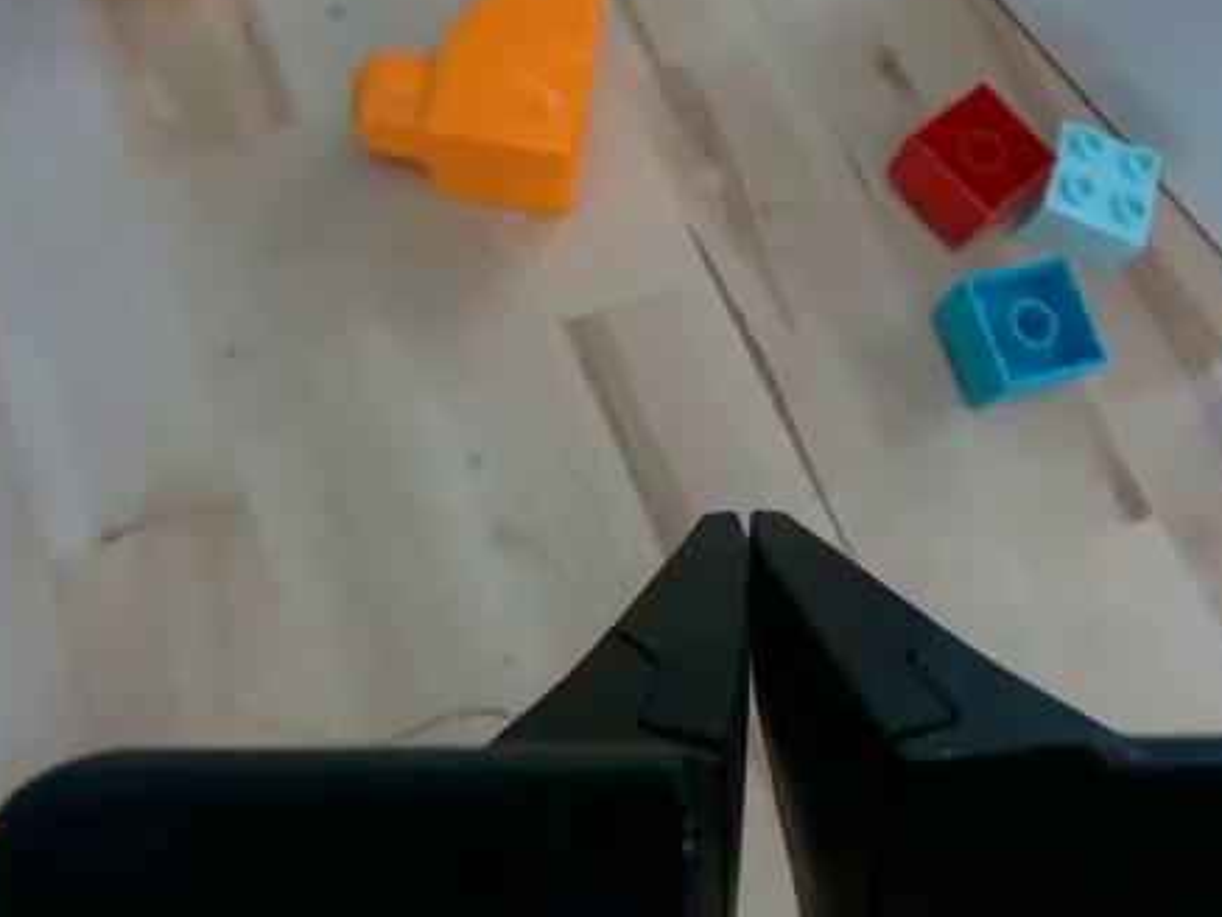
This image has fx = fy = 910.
[request] How wide is the blue brick at [1013, 320] from the gripper's point of view? Use m. No need to be exact. Reply in plain English.
[reply] I'd say 0.04m.
[request] How wide must the gripper open to fit around the red plastic brick at [977, 160]? Use m. No need to be exact. Reply in plain English.
[reply] I'd estimate 0.04m.
[request] How much distance separates the camera from the red plastic brick at [977, 160]? Use m. No need to be exact. Reply in plain English.
[reply] 0.26m or so.
[request] I'd like to know the distance between the blue brick at [1013, 320] and the red plastic brick at [977, 160]. Use m. No need to be exact. Reply in plain English.
[reply] Approximately 0.05m.
